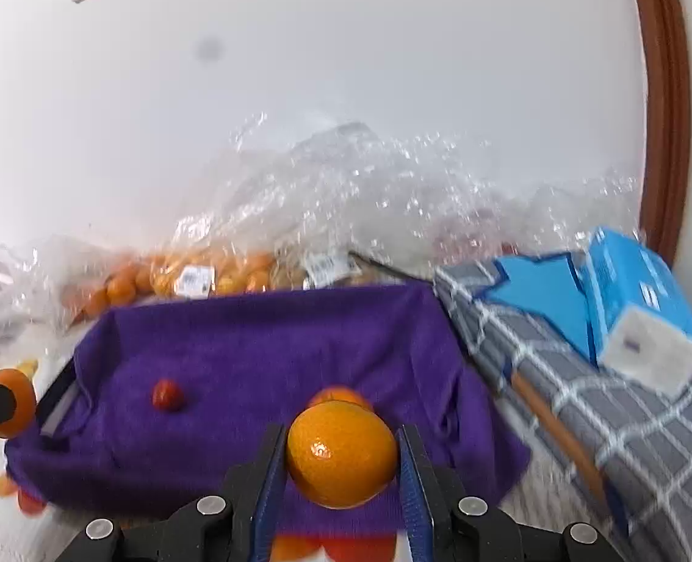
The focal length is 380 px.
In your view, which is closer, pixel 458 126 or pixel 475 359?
pixel 475 359

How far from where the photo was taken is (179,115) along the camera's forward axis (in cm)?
43.7

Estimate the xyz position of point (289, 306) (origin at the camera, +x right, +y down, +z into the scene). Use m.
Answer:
(-0.051, 0.022, 0.340)

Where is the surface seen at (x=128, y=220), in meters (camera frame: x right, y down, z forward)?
(-0.323, -0.102, 0.493)

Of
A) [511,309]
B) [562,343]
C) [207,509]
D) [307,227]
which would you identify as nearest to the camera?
[207,509]

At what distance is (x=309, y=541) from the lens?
162 mm

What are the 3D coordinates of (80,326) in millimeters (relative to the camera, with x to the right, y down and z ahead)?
(-337, 45, 388)

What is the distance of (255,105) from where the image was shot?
434 mm

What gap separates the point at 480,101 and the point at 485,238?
187mm

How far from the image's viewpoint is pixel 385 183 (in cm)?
43.5

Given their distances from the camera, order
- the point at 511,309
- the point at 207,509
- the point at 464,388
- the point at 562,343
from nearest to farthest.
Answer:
the point at 207,509 → the point at 464,388 → the point at 562,343 → the point at 511,309

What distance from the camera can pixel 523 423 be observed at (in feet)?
0.712

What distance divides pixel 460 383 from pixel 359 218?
0.831 feet

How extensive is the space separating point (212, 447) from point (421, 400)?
14.4cm

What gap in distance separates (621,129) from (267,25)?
500mm

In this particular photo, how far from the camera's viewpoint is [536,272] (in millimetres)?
320

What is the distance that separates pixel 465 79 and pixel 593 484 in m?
0.450

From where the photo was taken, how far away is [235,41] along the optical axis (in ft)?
1.305

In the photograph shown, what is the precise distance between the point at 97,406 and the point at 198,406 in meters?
0.099

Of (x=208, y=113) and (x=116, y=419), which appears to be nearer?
(x=116, y=419)

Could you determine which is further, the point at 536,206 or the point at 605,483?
the point at 536,206

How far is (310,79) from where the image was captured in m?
0.421

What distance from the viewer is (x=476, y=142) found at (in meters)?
0.438
